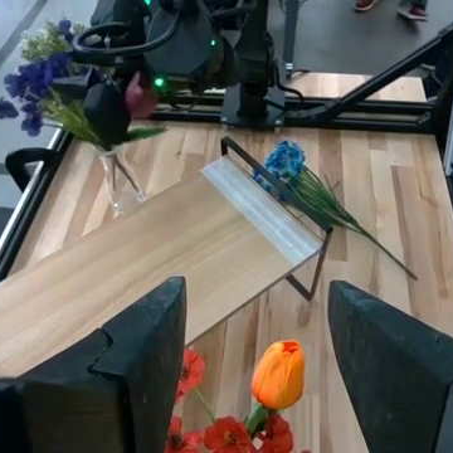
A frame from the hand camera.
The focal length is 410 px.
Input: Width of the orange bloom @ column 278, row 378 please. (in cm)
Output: Somewhere near 3.3 cm.
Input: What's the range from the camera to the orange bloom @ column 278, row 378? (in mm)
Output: Around 256 mm.
